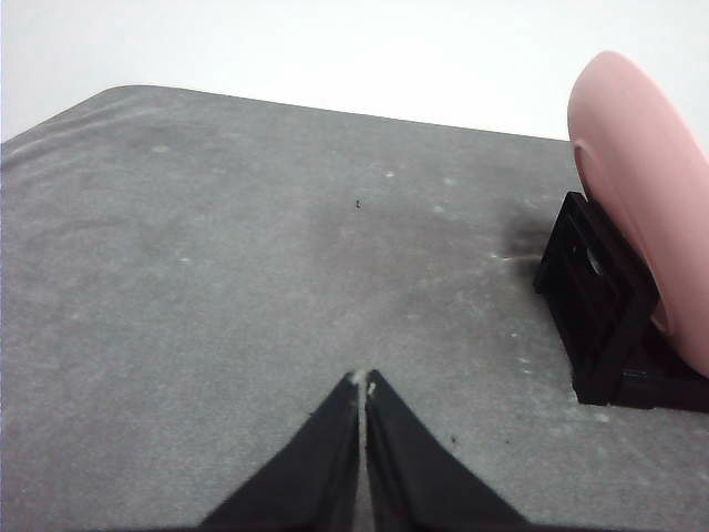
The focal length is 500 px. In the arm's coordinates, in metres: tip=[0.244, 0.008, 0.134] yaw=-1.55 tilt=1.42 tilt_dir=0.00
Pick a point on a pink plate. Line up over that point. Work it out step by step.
Pink plate: at (640, 163)
Going straight down, the gripper lands: below the picture
Offset right in the picture ≈ 0.119 m
Offset up in the picture ≈ 0.123 m
Picture right, in the arm's axes = (cos(yaw), sin(yaw)) = (cos(-1.55), sin(-1.55)) = (0.021, -1.000)
Picture up, in the arm's axes = (-sin(yaw), cos(yaw)) = (1.000, 0.021)
Move = offset right × picture right + offset up × picture up = 0.119 × (0.021, -1.000) + 0.123 × (1.000, 0.021) = (0.125, -0.116) m
Goal = tip + move = (0.244, 0.008) + (0.125, -0.116) = (0.369, -0.108) m
Distance to move = √(0.125² + (-0.116)²) = 0.171 m
Lined up to begin with (within 0.02 m)? 0.171 ≥ 0.02, so no
